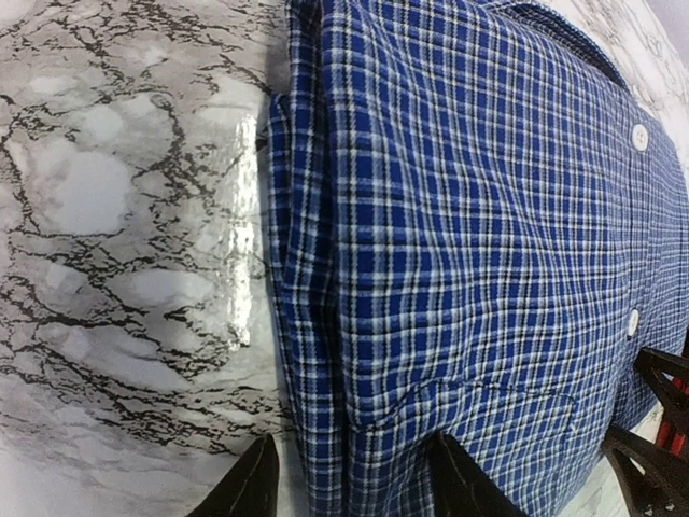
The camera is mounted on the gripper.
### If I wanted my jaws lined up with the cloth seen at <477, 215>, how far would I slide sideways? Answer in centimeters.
3.3 centimeters right

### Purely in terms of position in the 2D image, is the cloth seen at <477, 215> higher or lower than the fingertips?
higher

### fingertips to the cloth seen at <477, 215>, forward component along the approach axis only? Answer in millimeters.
27 millimeters

